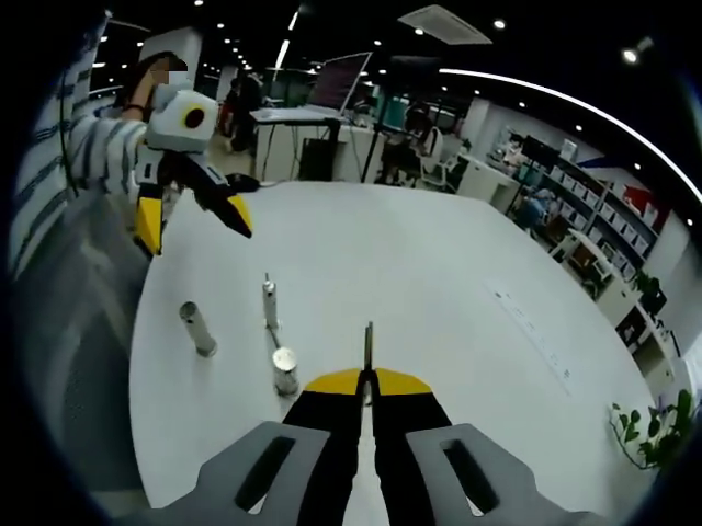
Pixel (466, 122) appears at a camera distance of 184.0 in.
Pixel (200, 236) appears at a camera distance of 12.7 in.
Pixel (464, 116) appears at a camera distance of 183.5 in.
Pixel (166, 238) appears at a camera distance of 11.6 in.
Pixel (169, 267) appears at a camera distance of 10.0 in.
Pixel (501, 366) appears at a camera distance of 10.6 in.
